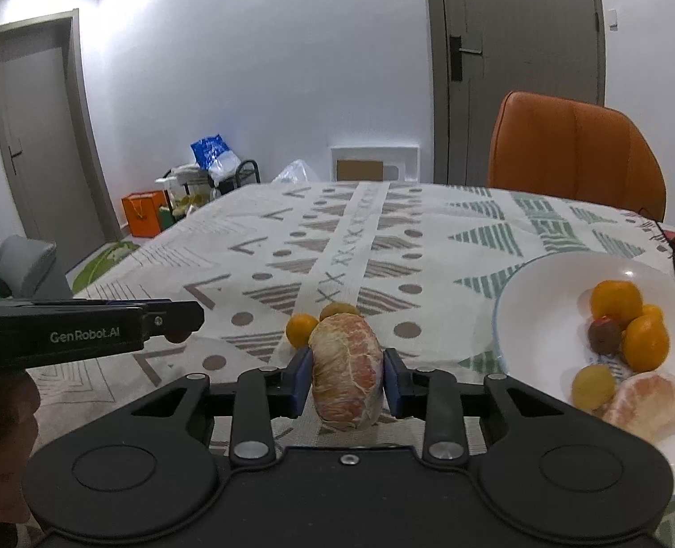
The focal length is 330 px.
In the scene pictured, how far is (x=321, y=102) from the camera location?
1562 millimetres

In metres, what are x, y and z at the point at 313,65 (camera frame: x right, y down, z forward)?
(-0.132, -1.065, 1.459)

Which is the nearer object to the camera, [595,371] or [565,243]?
[595,371]

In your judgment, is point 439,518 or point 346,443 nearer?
point 439,518

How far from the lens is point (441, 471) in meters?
0.051

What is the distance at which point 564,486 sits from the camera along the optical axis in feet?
0.125

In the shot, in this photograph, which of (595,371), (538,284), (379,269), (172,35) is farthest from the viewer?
(172,35)

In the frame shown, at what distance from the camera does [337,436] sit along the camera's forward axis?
0.526 feet

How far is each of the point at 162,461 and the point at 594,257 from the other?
0.947 ft

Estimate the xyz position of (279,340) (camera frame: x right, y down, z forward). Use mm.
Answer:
(-41, 47, 229)

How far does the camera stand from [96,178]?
201.3 cm

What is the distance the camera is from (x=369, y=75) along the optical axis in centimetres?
141.9

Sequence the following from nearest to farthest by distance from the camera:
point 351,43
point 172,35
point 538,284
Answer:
point 538,284 < point 351,43 < point 172,35

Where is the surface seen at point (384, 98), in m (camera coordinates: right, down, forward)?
(0.225, -0.863, 1.462)

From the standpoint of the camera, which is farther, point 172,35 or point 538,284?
point 172,35

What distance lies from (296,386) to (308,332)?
0.113 m

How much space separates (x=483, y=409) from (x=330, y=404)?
0.194 feet

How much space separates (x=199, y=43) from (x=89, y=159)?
127.4cm

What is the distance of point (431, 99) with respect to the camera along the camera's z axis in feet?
4.585

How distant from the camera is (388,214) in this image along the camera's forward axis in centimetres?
38.5

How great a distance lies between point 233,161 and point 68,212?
1.497 meters

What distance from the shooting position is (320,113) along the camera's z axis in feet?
5.231

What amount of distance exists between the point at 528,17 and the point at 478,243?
1540mm
